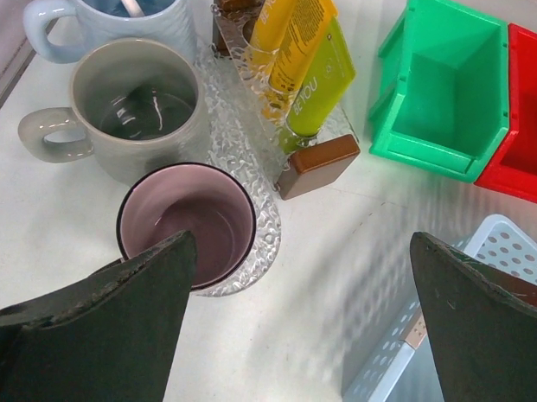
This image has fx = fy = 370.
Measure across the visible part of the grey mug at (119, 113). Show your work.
Real size ≈ 13.3 cm
Opposite edges: (23, 144), (204, 87)
Apparent size = √((204 - 23)² + (144 - 87)²) = 190 px
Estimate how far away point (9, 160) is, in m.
0.316
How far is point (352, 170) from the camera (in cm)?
39.4
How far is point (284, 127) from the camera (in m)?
0.326
